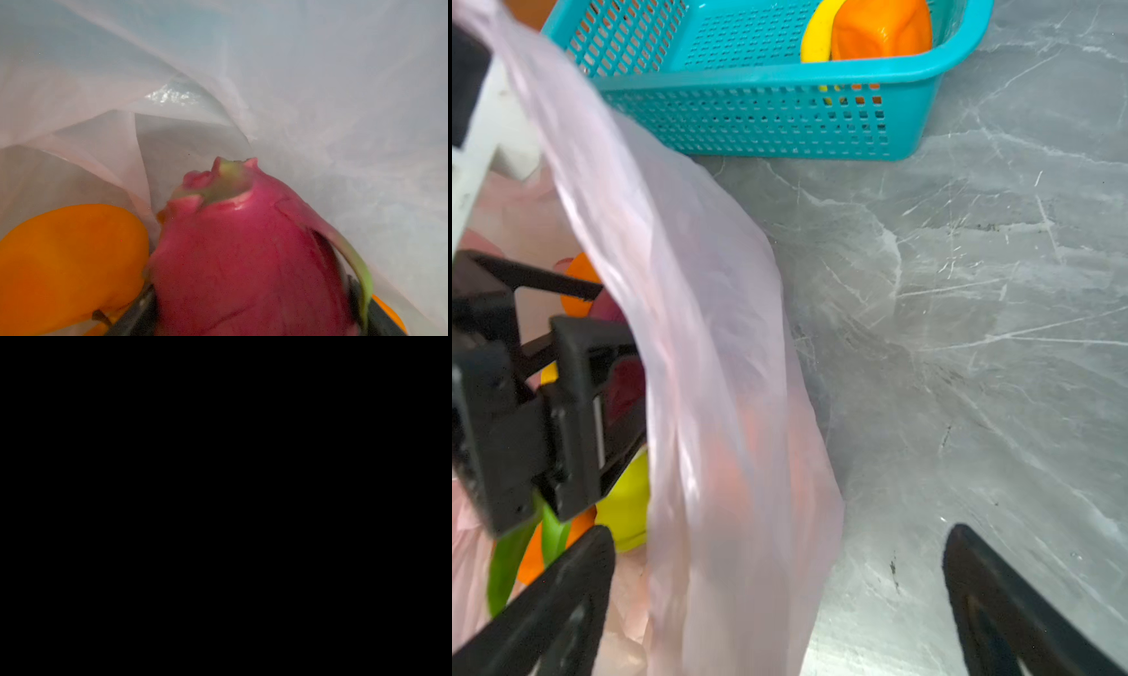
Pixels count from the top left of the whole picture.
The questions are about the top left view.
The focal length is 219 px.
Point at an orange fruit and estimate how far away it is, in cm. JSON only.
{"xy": [59, 270], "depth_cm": 10.4}
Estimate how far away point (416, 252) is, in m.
0.204
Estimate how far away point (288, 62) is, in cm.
22.3
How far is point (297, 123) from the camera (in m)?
0.211
